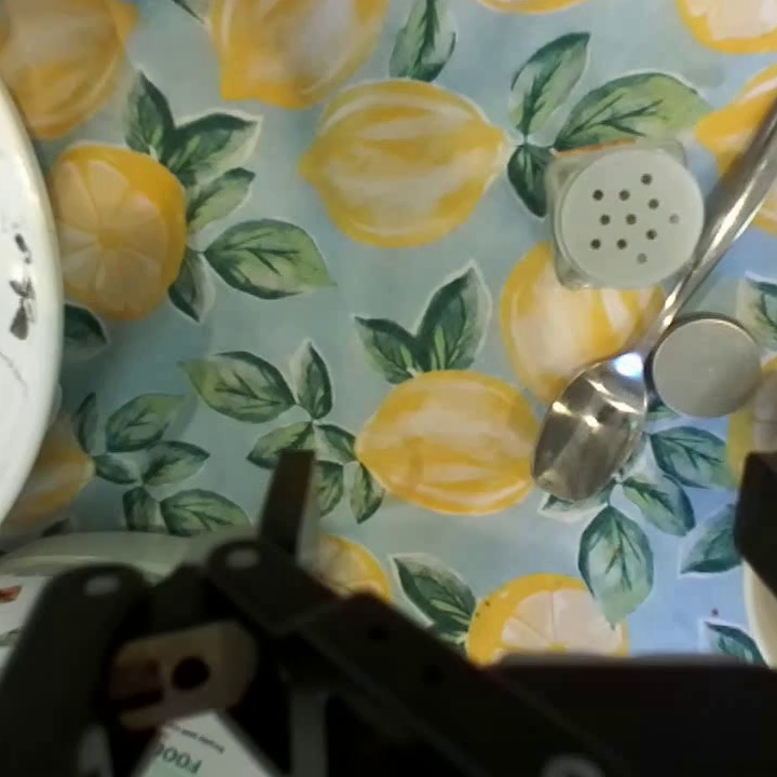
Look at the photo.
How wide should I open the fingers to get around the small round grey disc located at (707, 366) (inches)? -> ~1.7 inches
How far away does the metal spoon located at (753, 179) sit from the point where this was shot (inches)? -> ~12.1 inches
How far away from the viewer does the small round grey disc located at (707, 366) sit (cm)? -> ~32.3 centimetres
